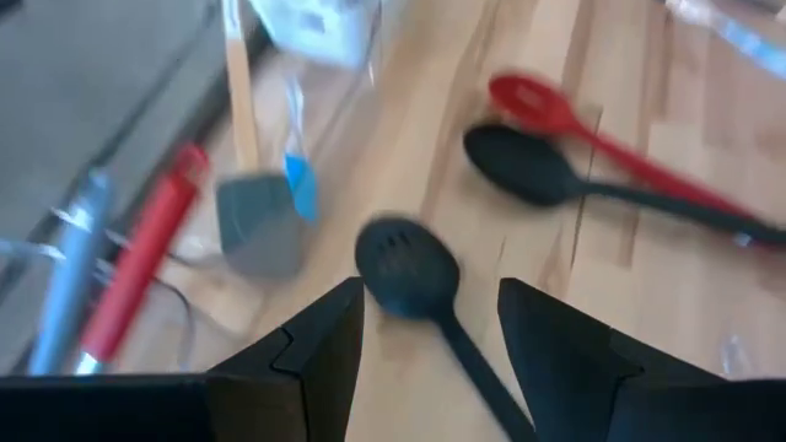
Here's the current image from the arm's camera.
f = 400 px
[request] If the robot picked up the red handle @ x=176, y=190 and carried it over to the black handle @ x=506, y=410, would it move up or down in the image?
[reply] Down.
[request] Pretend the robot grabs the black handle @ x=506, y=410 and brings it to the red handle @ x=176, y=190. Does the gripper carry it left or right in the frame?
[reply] Left.
